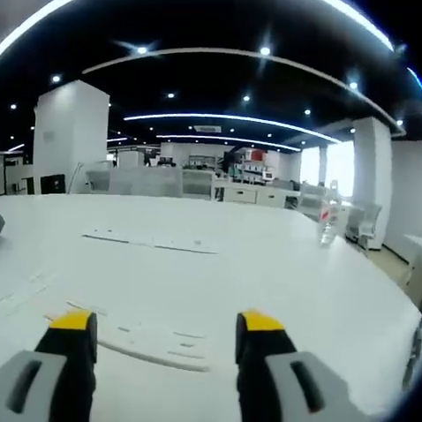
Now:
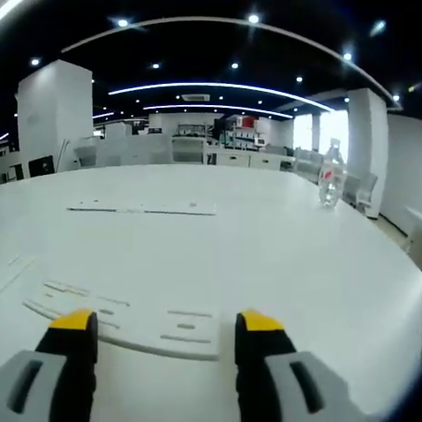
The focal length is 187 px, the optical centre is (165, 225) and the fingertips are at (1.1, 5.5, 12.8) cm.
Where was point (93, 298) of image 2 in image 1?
[110, 317]
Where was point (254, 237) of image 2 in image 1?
[251, 275]
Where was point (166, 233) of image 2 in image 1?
[173, 267]
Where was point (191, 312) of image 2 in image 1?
[190, 334]
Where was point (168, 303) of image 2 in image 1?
[173, 326]
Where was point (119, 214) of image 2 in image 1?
[131, 245]
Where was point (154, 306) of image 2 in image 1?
[160, 327]
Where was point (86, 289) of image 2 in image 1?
[105, 309]
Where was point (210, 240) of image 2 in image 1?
[212, 276]
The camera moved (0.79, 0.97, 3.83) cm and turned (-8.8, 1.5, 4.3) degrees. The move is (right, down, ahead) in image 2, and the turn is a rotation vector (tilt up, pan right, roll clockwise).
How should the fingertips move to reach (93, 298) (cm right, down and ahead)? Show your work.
In image 1: (110, 317)
Lens distortion: too large to triangulate
Depth: about 14.7 cm
Right of the camera: about -6.3 cm
Down from the camera: about 6.5 cm
From the fingertips = (right, down, depth) - fingertips = (-6.3, 6.5, 14.7) - (1.1, 5.5, 12.8) = (-7.4, 1.0, 1.9) cm
Would closing now pinch that exact spot? no
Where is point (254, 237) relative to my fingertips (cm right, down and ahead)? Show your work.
In image 1: (251, 275)
Lens distortion: too large to triangulate
Depth: about 23.4 cm
Right of the camera: about 12.2 cm
Down from the camera: about 1.7 cm
From the fingertips = (right, down, depth) - fingertips = (12.2, 1.7, 23.4) - (1.1, 5.5, 12.8) = (11.1, -3.8, 10.6) cm
Would closing now pinch that exact spot? no
